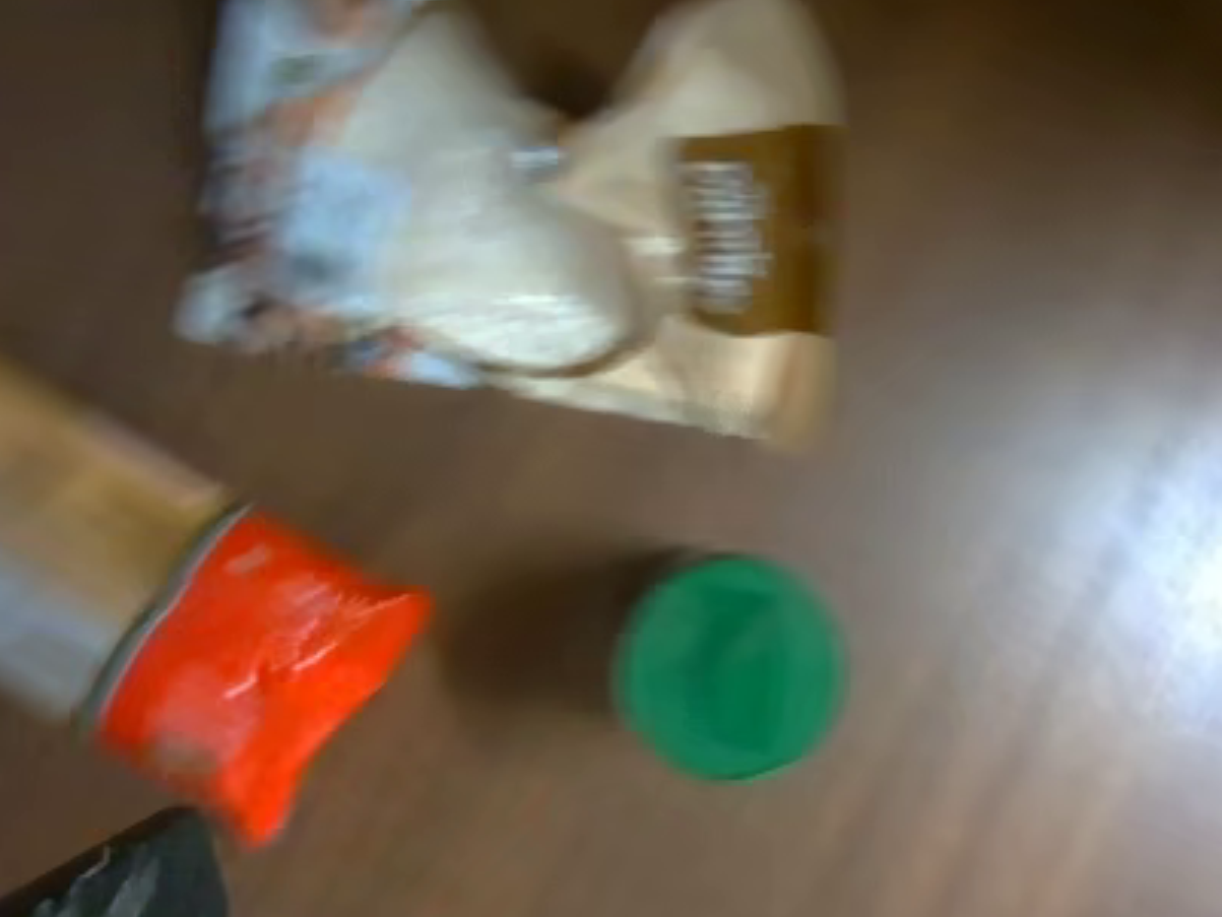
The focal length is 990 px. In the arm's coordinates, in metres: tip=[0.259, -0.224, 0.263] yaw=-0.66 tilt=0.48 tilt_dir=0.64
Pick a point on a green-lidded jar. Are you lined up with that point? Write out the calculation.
Green-lidded jar: at (729, 665)
Where the gripper would land: (654, 641)
Gap right in the image ≈ 0.023 m
Gap up in the image ≈ -0.008 m
Image right, in the arm's axes = (cos(yaw), sin(yaw)) = (cos(-0.66), sin(-0.66)) = (0.790, -0.613)
Image up, in the arm's axes = (-sin(yaw), cos(yaw)) = (0.613, 0.790)
Move = gap right × image right + gap up × image up = 0.023 × (0.790, -0.613) + (-0.008) × (0.613, 0.790) = (0.013, -0.020) m
Goal = tip + move = (0.259, -0.224) + (0.013, -0.020) = (0.272, -0.244) m
Length of the move = √(0.013² + (-0.020)²) = 0.024 m
Lined up (within 0.02 m)? 0.024 ≥ 0.02, so no
